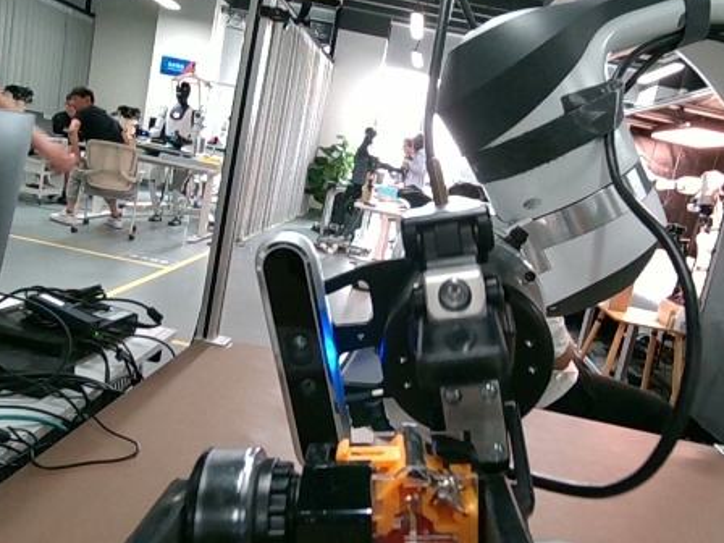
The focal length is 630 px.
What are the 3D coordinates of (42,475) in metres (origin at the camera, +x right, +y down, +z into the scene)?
(-0.398, 0.255, 0.789)

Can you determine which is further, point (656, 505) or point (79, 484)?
point (656, 505)

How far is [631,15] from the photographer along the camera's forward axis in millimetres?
357

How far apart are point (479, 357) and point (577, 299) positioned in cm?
21.0

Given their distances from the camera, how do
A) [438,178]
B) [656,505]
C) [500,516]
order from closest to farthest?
[500,516], [438,178], [656,505]

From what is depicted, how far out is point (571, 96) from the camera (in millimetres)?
331

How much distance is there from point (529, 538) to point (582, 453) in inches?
46.24

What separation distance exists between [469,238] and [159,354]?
1.237 m

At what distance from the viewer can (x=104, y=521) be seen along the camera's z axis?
724 mm

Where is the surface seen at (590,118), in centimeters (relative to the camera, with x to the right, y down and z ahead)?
(12.2, -8.2, 33.0)

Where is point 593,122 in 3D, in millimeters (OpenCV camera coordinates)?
(124, -80, 330)

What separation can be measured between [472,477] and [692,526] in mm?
1042

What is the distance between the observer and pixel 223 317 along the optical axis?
1.488 meters

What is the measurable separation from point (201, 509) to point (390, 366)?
0.104m

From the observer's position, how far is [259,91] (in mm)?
1303

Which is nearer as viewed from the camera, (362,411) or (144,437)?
(362,411)

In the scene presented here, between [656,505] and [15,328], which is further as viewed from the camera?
[15,328]

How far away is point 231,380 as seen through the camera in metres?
1.218

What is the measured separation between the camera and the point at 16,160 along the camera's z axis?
1.115 meters

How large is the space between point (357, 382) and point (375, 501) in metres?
0.121

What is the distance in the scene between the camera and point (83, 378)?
1.077 meters

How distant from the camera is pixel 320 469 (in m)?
0.143

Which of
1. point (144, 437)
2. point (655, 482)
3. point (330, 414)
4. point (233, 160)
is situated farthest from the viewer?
point (233, 160)
